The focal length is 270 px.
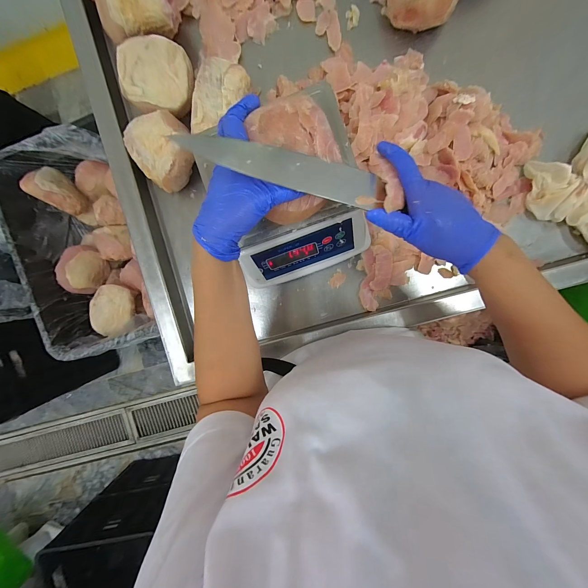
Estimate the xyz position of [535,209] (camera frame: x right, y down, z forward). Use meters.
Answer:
(0.424, -0.148, 0.467)

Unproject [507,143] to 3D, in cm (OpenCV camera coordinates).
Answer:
(37.3, -26.3, 46.5)

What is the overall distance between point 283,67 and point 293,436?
0.631 m

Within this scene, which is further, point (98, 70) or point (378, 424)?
point (98, 70)

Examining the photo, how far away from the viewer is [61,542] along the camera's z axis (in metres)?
1.013

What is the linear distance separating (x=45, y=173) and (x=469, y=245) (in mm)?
958

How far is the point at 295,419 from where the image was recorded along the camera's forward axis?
0.747 ft

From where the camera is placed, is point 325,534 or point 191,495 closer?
point 325,534

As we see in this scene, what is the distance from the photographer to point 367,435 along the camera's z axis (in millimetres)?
198

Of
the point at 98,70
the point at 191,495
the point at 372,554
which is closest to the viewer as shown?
the point at 372,554

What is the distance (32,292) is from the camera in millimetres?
650

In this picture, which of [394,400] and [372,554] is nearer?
[372,554]

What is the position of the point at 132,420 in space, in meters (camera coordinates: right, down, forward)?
(-0.873, 0.684, 1.440)

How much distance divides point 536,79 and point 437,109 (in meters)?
0.225

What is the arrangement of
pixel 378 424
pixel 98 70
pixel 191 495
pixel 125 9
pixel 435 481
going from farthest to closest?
1. pixel 98 70
2. pixel 125 9
3. pixel 191 495
4. pixel 378 424
5. pixel 435 481

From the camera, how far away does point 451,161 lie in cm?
43.9

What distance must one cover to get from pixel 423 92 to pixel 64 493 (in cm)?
233.4

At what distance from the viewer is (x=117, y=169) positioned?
485 mm

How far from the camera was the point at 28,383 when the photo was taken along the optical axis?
97.4 centimetres

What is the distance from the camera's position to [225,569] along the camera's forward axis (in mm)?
155

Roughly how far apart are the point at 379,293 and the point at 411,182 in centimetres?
24.1

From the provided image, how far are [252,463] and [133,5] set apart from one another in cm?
68.6

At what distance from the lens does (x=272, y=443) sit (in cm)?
21.6
